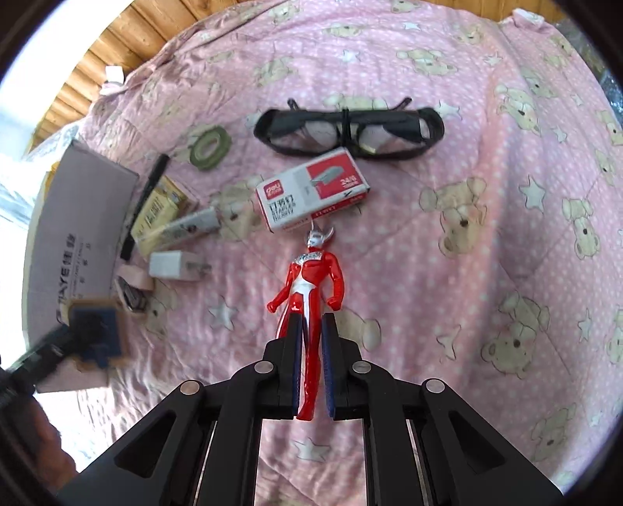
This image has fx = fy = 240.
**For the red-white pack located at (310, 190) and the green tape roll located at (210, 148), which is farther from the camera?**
green tape roll

